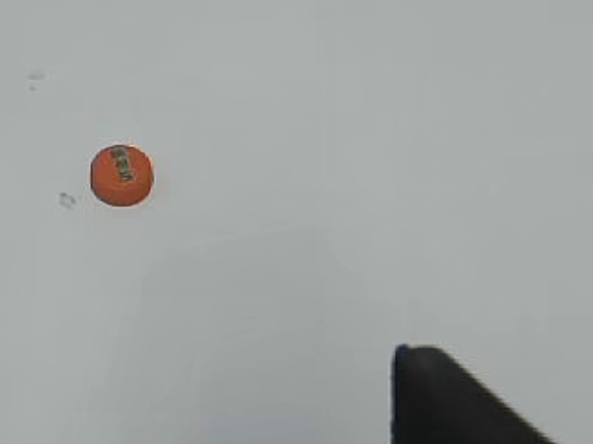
(1) Give me the width of the orange cap at (120, 169), please. Round it. Write numbers in words.
Solution: Three centimetres
(2) From where this photo was taken, how far away is the orange cap at (120, 169)? Round it. Write numbers in words.
Solution: Forty-one centimetres
